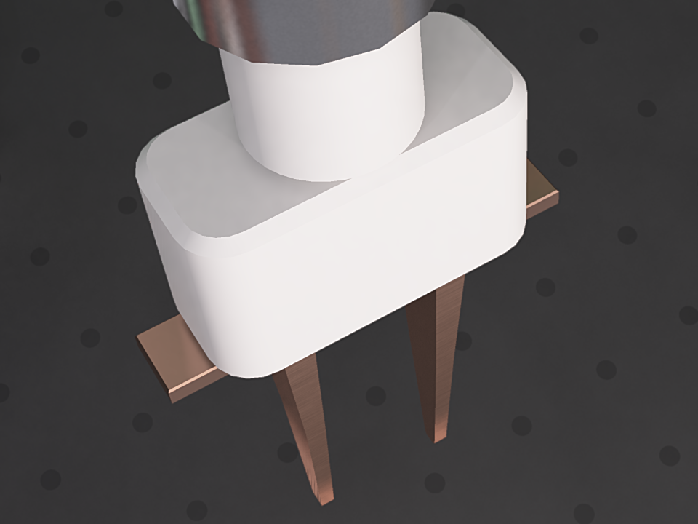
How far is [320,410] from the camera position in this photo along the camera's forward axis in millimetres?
429

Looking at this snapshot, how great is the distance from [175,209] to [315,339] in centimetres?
5.7

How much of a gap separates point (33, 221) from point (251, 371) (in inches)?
13.79

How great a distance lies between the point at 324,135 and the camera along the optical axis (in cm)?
32.8

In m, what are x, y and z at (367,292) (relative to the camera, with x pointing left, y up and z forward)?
(-0.005, -0.008, 0.374)

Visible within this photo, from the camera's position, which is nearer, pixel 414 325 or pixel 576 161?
pixel 414 325

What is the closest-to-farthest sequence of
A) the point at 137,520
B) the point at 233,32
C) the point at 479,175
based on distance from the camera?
1. the point at 233,32
2. the point at 479,175
3. the point at 137,520

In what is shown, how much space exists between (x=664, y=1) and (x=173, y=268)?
0.45 m

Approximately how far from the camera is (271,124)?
0.33m

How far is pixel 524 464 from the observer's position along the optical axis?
25.89 inches

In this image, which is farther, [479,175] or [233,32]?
[479,175]

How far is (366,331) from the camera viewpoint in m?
0.68

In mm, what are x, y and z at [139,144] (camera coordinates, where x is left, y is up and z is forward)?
(103, 58, 711)

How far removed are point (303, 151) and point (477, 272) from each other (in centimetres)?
36.4

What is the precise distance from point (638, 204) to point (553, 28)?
103 mm

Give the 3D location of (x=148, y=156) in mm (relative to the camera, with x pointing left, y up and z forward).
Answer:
(49, 26, 354)

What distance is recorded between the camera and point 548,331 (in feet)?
2.23

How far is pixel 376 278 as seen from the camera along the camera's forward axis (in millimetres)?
372

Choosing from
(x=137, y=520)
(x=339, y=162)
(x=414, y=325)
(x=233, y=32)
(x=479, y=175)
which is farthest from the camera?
(x=137, y=520)

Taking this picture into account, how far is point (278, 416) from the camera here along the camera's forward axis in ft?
2.18

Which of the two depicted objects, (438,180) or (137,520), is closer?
(438,180)

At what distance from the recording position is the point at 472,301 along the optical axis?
2.243 ft

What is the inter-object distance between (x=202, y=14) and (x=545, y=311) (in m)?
0.41
